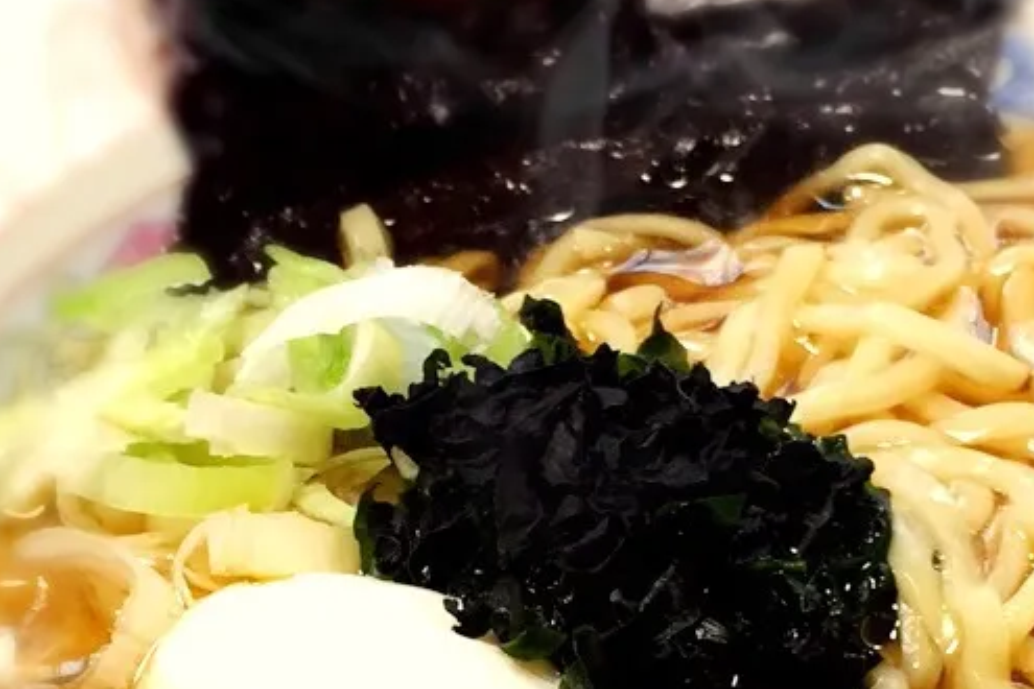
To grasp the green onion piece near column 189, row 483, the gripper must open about 0.007 m.
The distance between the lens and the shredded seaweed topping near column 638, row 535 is 0.213 m.
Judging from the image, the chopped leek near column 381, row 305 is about 0.027 m long.
